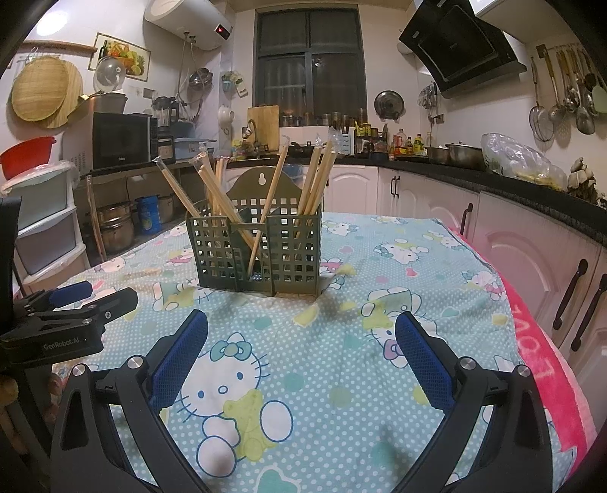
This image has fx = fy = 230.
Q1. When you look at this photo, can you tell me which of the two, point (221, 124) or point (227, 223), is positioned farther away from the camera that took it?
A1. point (221, 124)

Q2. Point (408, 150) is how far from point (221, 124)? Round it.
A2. about 168 cm

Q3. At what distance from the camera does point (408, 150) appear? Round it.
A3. about 168 cm

